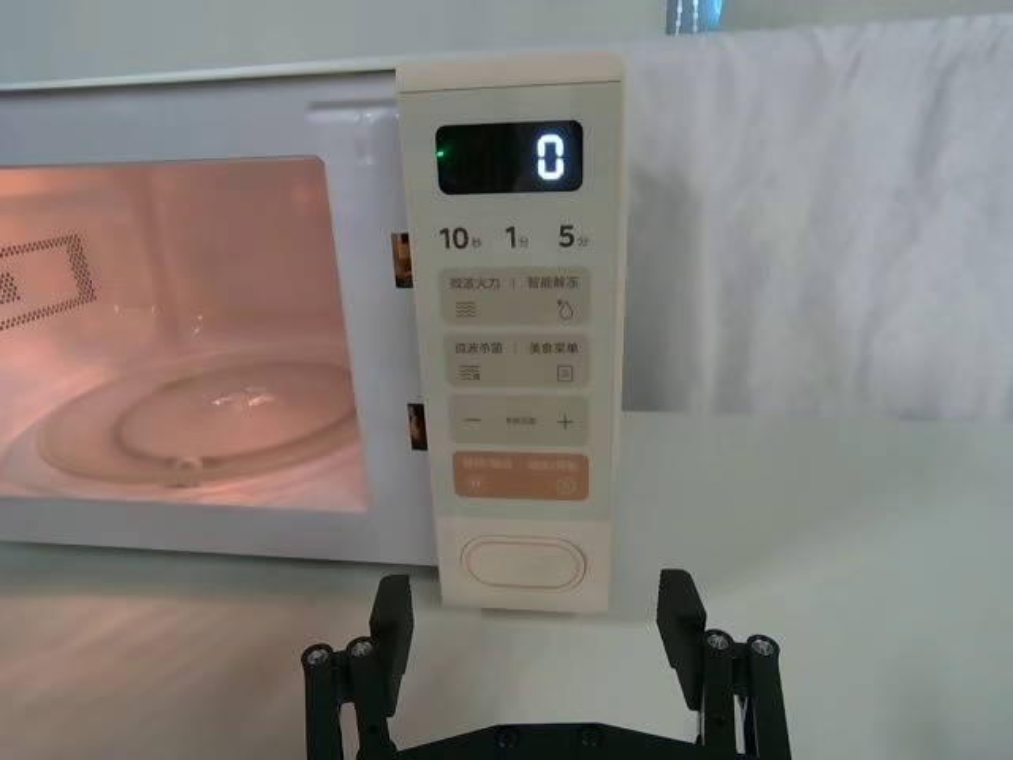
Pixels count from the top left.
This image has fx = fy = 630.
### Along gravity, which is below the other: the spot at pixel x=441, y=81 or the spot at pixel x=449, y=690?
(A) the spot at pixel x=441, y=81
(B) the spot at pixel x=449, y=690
B

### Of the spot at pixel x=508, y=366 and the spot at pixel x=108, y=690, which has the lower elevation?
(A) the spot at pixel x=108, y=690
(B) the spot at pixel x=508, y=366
A

